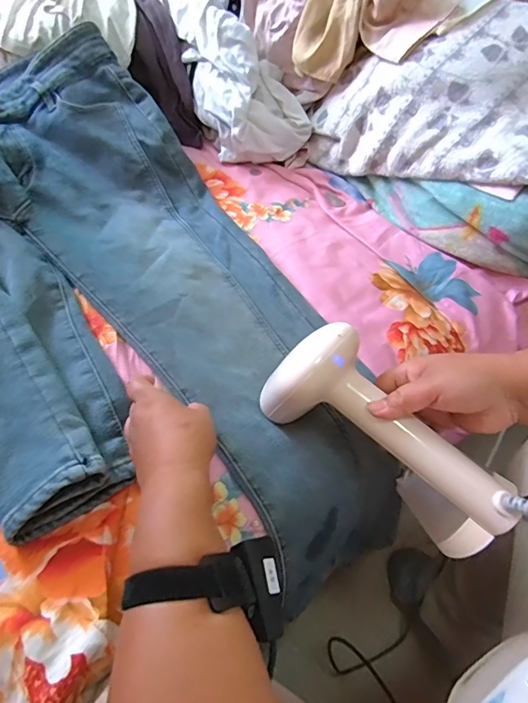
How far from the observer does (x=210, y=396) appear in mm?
497

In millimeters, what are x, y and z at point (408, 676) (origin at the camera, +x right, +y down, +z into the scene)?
(248, 555, 820)

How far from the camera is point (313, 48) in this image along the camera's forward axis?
71.3cm

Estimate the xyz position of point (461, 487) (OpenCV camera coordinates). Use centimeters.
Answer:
(16.5, 11.3, 39.2)

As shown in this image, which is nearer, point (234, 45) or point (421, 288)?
point (421, 288)

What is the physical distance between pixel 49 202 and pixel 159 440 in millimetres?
421

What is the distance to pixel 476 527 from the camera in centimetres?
39.1

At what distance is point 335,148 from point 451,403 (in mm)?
503

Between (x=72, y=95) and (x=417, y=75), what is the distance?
0.497m

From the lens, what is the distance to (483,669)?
0.406 m

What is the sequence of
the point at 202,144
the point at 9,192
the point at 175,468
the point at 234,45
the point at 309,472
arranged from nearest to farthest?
1. the point at 175,468
2. the point at 309,472
3. the point at 9,192
4. the point at 234,45
5. the point at 202,144

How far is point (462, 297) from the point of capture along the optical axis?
2.058 feet

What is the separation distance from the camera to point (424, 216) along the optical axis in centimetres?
66.2

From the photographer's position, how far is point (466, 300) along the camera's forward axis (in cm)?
62.7

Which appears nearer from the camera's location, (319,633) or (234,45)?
(234,45)

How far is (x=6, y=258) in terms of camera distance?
544mm

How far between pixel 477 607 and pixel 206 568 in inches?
22.99

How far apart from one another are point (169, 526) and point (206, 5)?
2.604ft

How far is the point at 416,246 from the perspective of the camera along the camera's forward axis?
0.663 metres

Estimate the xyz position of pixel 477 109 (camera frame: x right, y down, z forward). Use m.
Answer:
(0.286, -0.325, 0.606)

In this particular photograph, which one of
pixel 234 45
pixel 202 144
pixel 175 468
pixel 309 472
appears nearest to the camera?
pixel 175 468

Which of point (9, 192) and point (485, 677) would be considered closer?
point (485, 677)

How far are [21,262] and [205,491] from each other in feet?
1.189
